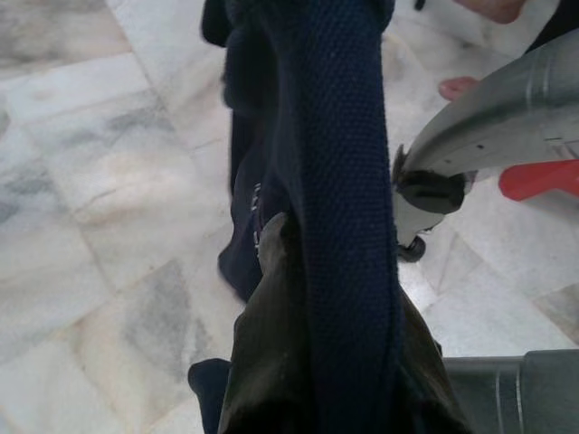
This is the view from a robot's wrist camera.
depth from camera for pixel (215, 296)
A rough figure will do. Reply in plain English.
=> Pixel (215, 296) lies at roughly 0.75 meters from the camera.
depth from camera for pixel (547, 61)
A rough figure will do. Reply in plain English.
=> Pixel (547, 61) lies at roughly 0.28 meters from the camera.
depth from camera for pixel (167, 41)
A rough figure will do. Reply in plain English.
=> Pixel (167, 41) lies at roughly 0.89 meters from the camera.
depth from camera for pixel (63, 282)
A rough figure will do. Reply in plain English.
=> Pixel (63, 282) lies at roughly 0.72 meters from the camera.
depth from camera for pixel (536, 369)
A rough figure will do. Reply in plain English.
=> Pixel (536, 369) lies at roughly 0.24 meters from the camera.
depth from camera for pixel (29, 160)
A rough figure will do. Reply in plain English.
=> Pixel (29, 160) lies at roughly 0.79 meters from the camera.
